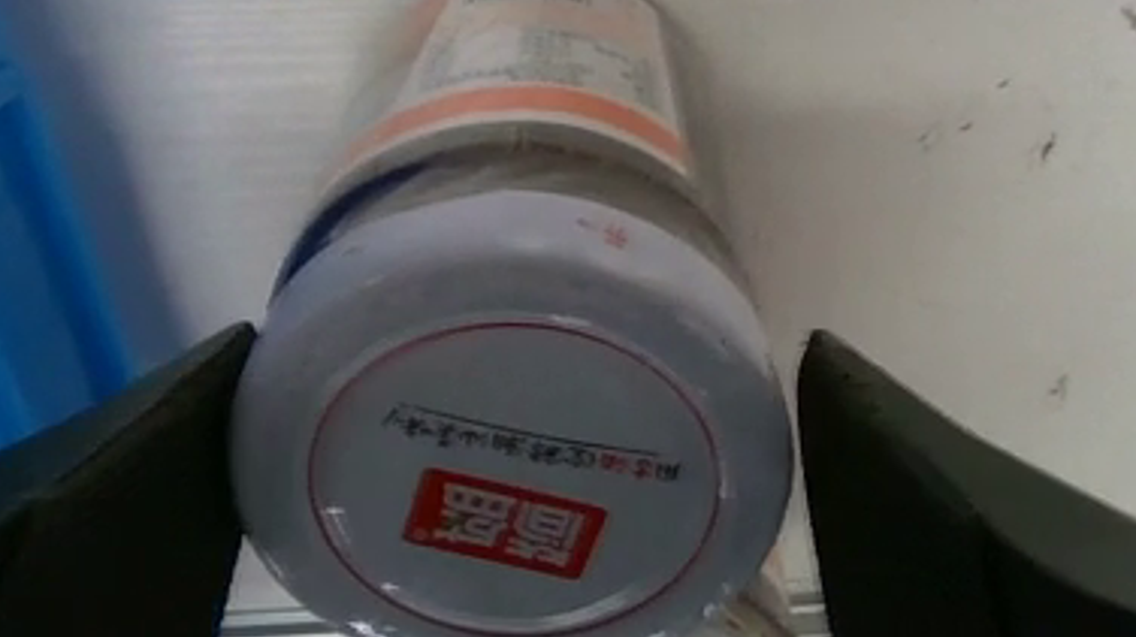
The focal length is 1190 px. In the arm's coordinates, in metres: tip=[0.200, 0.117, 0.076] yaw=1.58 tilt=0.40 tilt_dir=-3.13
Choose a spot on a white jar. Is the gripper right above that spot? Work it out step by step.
White jar: pixel (512, 451)
Going straight down, the gripper lands at: (530, 357)
Error right in the image ~ -0.001 m
Error up in the image ~ 0.006 m (as if seen from straight overhead; perspective puts the point's pixel below the landing spot)
Image right, in the arm's axes = (cos(yaw), sin(yaw)) = (cos(1.58), sin(1.58)) = (-0.009, 1.000)
Image up, in the arm's axes = (-sin(yaw), cos(yaw)) = (-1.000, -0.009)
Move = error right * image right + error up * image up = -0.001 * (-0.009, 1.000) + 0.006 * (-1.000, -0.009) = (-0.006, -0.001) m
Target = tip + move = (0.200, 0.117) + (-0.006, -0.001) = (0.194, 0.116) m
Distance to move = sqrt((-0.006)**2 + (-0.001)**2) = 0.006 m
Lined up (within 0.02 m)? 0.006 < 0.02, so yes
